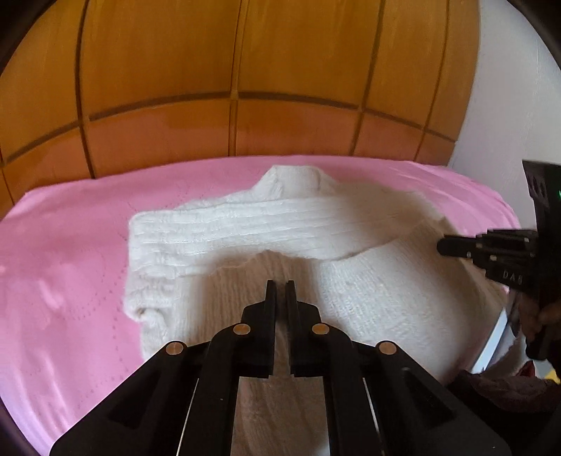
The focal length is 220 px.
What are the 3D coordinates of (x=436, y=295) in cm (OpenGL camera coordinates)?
(14.7, -5.7, -16.1)

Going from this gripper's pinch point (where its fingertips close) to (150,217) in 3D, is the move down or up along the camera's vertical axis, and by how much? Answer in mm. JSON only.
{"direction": "up", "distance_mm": 55}

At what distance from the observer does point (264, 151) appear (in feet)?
1.67

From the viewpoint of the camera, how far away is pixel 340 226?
0.794 feet

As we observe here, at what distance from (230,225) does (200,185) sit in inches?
6.92

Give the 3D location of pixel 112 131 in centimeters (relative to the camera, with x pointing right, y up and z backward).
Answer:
(-36.4, 22.5, -32.1)

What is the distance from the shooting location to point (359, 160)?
0.59m

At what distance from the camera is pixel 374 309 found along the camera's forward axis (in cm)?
14.8

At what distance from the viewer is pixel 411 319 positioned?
0.14 m

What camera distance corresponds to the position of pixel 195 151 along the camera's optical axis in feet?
1.45

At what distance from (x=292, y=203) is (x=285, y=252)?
7.4 centimetres

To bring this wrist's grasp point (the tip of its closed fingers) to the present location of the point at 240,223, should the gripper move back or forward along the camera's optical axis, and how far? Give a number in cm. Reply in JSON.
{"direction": "forward", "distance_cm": 8.8}

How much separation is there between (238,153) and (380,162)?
435mm

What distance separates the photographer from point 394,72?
0.44 metres

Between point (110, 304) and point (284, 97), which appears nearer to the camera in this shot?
point (110, 304)

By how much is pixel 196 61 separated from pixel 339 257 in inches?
17.71

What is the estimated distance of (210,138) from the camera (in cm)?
43.8

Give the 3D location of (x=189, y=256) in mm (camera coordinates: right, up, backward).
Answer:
(-84, -19, -186)

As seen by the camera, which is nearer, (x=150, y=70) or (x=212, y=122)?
(x=150, y=70)

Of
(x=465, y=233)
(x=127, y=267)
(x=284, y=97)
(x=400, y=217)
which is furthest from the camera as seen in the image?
(x=284, y=97)

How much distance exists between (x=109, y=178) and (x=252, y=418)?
491 millimetres

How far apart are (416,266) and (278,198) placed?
0.574ft

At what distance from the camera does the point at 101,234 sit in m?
0.22

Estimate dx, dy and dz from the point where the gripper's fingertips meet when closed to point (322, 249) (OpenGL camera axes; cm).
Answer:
(4.1, 2.1, -8.3)

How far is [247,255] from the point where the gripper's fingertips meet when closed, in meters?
0.07

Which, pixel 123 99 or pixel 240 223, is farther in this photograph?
pixel 123 99

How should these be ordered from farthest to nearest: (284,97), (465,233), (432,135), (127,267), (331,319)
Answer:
(432,135) → (284,97) → (465,233) → (127,267) → (331,319)
